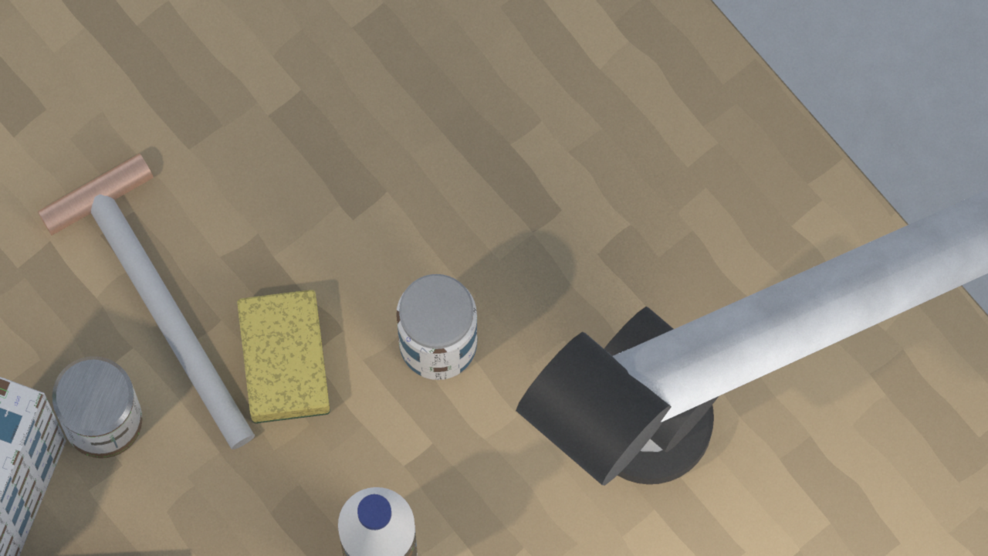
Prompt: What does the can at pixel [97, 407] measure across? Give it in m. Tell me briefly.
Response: The can at pixel [97, 407]: about 0.07 metres.

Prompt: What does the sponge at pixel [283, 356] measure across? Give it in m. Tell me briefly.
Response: The sponge at pixel [283, 356]: about 0.07 metres.

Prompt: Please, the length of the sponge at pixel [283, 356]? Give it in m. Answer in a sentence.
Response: It measures roughly 0.12 metres.

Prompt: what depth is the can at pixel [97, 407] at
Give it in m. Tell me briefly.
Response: 3.99 metres or so.

